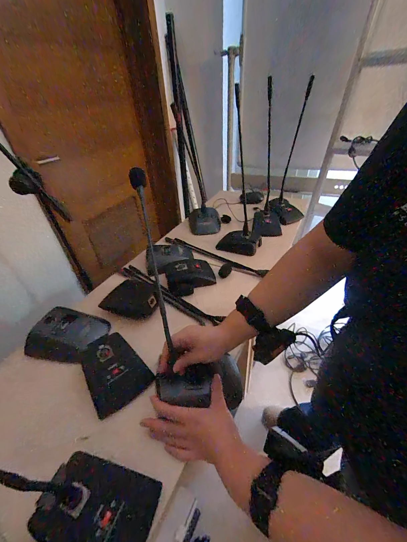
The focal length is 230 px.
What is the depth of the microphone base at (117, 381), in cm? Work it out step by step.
Endpoints: (89, 345), (132, 401)
Real size ≈ 13.4 cm
Size in the image = √((132 − 89)² + (401 − 345)²) = 71 px
Distance = focal length × real size / size in the image = 230 × 13.4 / 71 = 43.4 cm
